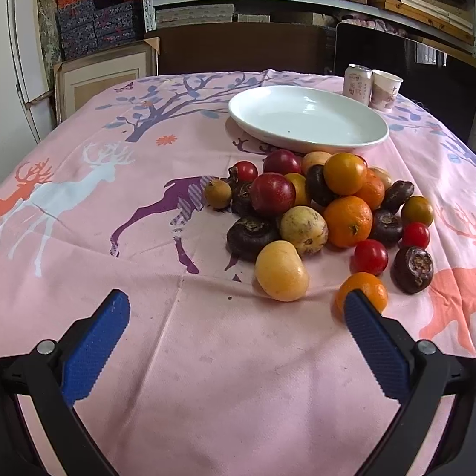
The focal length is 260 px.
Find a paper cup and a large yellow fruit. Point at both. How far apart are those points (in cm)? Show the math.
Paper cup: at (385, 83), depth ≈ 44.0 cm
Large yellow fruit: at (281, 274), depth ≈ 16.9 cm
Gap across the image ≈ 43.7 cm
Depth gap = 44.0 - 16.9 = 27.1 cm
Distance = sqrt(gap across the image^2 + depth gap^2) = sqrt(43.7^2 + 27.1^2) = 51.4 cm
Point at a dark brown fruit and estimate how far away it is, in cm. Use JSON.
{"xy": [413, 266], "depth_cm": 18.0}
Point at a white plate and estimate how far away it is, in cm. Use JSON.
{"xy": [295, 118], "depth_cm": 41.4}
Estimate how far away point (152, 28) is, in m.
1.038
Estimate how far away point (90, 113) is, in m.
0.481
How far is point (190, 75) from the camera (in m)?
0.649
